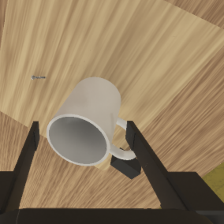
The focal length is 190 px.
Can you tell how far the block @ (127, 166) is from the camera?
1. 30.4 centimeters
2. 19.5 centimeters
1
quick q: the surface at (121, 154) farther from cam than the surface at (36, 90)?
1. No
2. Yes
1
The surface at (102, 80) and the surface at (69, 169): how much farther off is the second one?
1. 12.5 centimeters
2. 24.4 centimeters
1
Say the depth of the mug @ (81, 134).
1. 108.0 centimeters
2. 222.6 centimeters
3. 52.4 centimeters
4. 25.4 centimeters
4
If I'm looking through this camera, how far away is the surface at (82, 133)?
1. 71.5 centimeters
2. 15.3 centimeters
3. 42.8 centimeters
4. 25.6 centimeters
4
